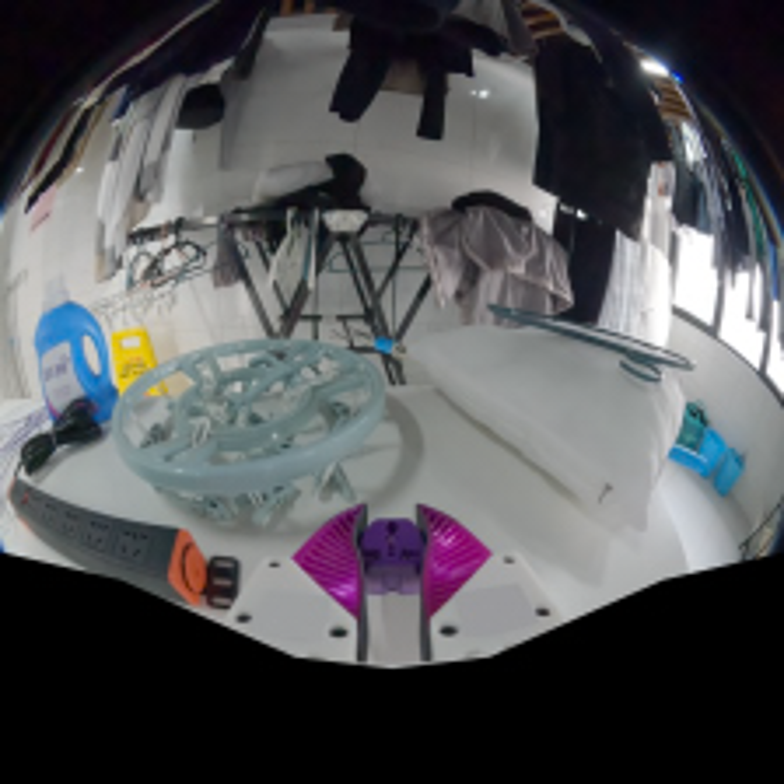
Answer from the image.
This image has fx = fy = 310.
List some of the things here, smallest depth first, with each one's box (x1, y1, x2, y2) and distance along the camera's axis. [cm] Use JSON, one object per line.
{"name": "white pillow", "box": [410, 326, 686, 528], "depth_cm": 21.9}
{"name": "round clothespin drying hanger", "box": [490, 304, 696, 385], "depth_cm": 26.8}
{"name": "blue plastic object", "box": [374, 336, 396, 357], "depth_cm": 63.2}
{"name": "clothes hanger", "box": [140, 224, 206, 287], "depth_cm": 81.1}
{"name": "black pants", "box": [553, 206, 616, 326], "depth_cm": 96.7}

